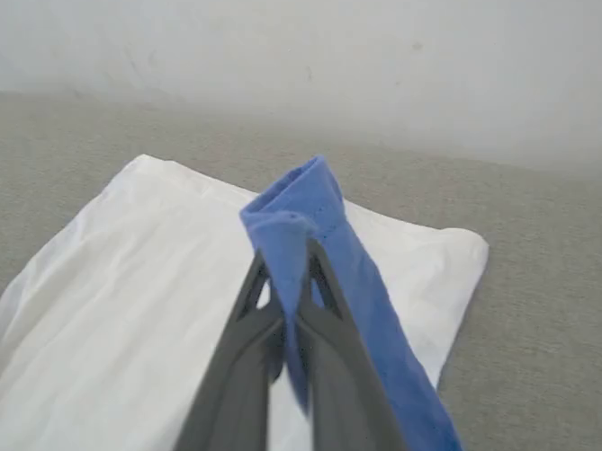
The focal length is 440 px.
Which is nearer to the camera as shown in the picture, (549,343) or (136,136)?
(549,343)

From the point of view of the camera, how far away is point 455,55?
1.435ft

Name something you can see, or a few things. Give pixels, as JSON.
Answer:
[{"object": "blue fabric", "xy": [304, 232]}]

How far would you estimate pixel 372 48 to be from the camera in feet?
1.515

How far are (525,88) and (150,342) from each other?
1.365 ft

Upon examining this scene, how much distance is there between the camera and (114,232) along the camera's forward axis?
350 millimetres

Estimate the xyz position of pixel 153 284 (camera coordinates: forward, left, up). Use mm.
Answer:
(315, 104, -42)

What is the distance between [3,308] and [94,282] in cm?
6.3

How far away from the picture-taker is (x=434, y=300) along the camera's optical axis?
28.2cm

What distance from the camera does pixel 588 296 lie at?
0.967 feet

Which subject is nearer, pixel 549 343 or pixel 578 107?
pixel 549 343

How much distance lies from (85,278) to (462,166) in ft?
1.053

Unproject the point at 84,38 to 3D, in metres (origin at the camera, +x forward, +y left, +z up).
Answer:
(0.591, 0.302, 0.260)

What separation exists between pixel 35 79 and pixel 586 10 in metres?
0.758

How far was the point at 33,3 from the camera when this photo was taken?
0.569 meters

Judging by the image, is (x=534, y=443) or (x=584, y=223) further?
(x=584, y=223)

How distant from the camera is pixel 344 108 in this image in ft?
1.768

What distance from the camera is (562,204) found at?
35.4cm
